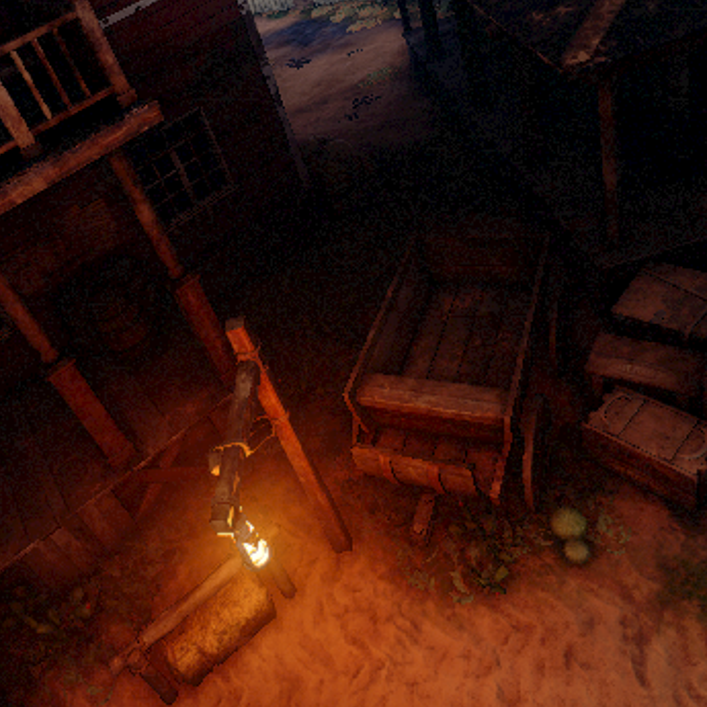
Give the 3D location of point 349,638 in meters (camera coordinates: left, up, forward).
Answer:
(0.12, -2.70, 7.05)

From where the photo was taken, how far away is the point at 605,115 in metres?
7.10

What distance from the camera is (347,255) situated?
11.2 metres

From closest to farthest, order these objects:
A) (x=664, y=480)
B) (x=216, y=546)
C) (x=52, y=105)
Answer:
(x=52, y=105) → (x=664, y=480) → (x=216, y=546)

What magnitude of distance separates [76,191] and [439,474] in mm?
6166

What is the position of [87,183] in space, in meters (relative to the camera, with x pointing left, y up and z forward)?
(3.82, 2.43, 8.68)

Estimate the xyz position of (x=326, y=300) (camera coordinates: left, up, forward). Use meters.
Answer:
(0.48, 0.92, 10.64)

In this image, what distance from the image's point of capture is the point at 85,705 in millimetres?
7101

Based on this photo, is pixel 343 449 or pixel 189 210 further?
pixel 189 210

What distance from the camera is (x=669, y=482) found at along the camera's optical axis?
7.02m

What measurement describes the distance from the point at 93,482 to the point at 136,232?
149 inches

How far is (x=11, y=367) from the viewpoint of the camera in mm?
9261

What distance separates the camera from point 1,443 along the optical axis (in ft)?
28.4

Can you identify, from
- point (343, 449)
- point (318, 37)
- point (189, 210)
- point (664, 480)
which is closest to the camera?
point (664, 480)

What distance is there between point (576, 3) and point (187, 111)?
535 centimetres

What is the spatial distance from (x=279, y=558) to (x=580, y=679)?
10.1ft

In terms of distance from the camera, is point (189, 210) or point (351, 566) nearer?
point (351, 566)

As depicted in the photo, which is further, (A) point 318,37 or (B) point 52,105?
(A) point 318,37

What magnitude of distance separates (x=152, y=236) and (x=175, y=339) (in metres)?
2.71

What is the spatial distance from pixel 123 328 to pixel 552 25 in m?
6.33

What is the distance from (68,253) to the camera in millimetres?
8994

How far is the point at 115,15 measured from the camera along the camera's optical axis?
25.7ft

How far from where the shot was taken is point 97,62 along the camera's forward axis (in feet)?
17.4
